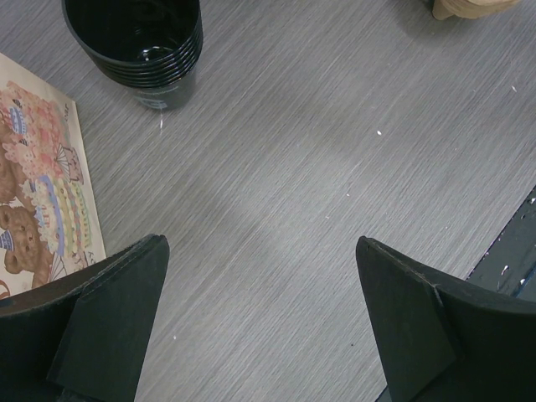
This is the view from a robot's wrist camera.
The side of the gripper that the cup is on is the left.
Measured against the claw, the teddy-bear printed bag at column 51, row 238 lies left.
Ignoring sideways offset, the teddy-bear printed bag is ahead of the fingertips along the gripper's pointing direction by 5.5 cm.
Along where the gripper points, the separation between its tips and the cup is 23.0 cm.
